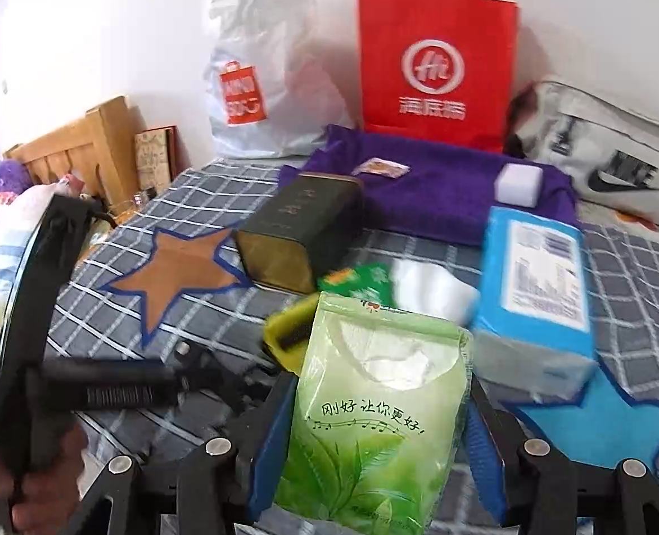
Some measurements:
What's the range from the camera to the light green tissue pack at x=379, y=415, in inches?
3.6 inches
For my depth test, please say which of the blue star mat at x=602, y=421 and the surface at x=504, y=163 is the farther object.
The surface at x=504, y=163
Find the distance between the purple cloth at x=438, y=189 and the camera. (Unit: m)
0.433 metres
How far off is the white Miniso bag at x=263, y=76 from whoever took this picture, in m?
0.440 metres
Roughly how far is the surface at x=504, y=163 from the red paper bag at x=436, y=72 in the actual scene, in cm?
16.6 centimetres
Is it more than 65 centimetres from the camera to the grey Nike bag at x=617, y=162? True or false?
False
